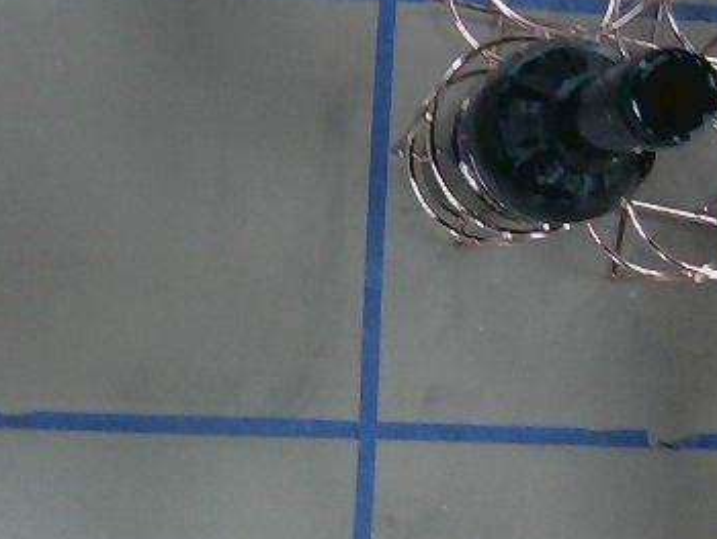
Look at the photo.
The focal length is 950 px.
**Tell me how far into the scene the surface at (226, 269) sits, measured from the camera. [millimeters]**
498 millimeters

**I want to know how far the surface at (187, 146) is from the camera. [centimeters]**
49.8 centimeters

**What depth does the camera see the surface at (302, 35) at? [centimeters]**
50.6 centimeters

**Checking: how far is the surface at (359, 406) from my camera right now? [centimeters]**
50.1 centimeters

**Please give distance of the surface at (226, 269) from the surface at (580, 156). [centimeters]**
22.8 centimeters

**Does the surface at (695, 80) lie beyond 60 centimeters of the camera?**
no

